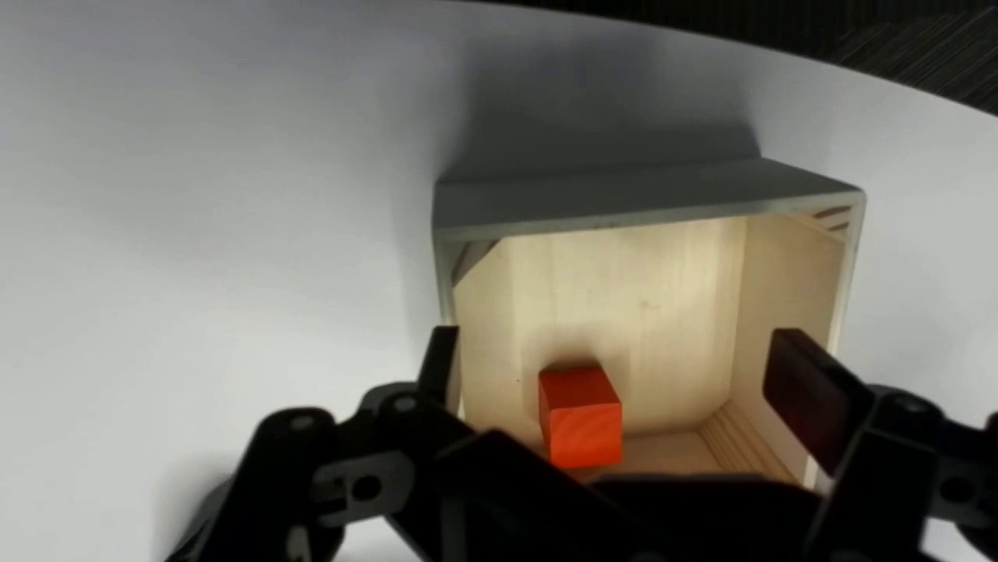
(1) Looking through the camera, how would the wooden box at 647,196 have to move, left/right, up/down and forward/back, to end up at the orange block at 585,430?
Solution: left: 1.3 cm, down: 8.8 cm, forward: 5.2 cm
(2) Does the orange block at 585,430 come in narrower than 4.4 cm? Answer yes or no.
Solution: yes
